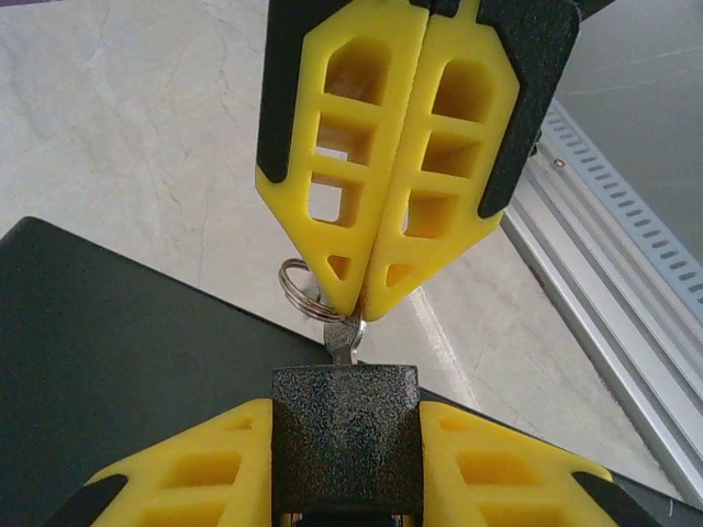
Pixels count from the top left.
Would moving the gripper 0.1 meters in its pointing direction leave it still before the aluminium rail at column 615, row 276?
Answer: yes
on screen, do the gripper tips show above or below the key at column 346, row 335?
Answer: below
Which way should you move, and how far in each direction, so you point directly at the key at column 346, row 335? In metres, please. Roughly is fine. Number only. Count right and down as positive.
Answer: (0.00, -0.01)
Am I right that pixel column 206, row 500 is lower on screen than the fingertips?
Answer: yes
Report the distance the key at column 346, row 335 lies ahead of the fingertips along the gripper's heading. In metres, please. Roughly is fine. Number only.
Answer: 0.02
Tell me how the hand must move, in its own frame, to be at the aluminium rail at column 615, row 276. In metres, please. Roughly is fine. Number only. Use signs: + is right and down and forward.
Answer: (0.22, 0.09, 0.24)
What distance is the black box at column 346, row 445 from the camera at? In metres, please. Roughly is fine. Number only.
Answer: 0.08
